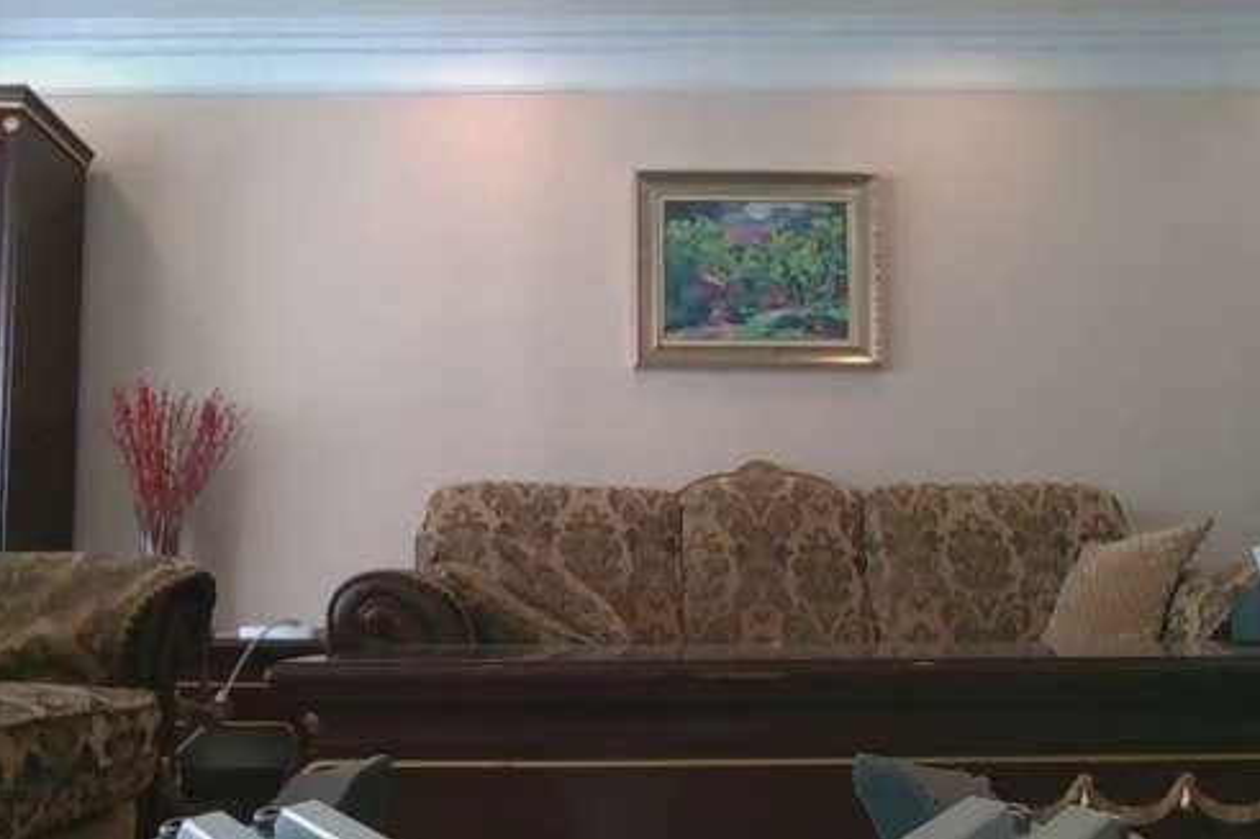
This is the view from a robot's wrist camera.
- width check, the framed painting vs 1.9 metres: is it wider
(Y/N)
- N
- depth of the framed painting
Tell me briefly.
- 3.22 metres, roughly.
